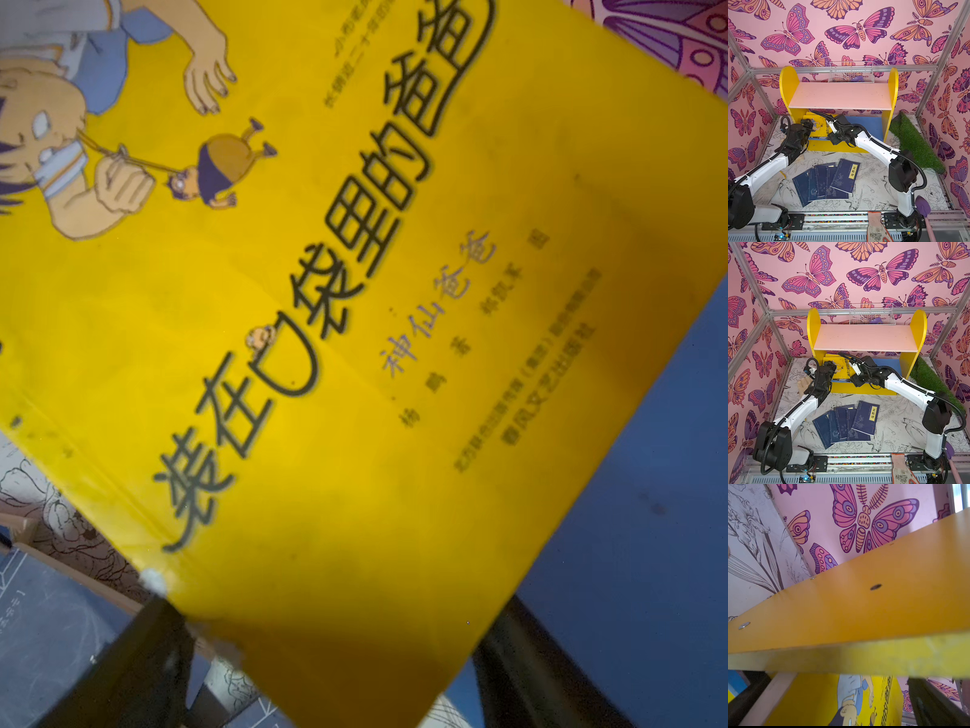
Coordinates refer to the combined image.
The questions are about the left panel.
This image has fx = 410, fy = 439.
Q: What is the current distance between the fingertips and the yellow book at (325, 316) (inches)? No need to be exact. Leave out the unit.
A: 2
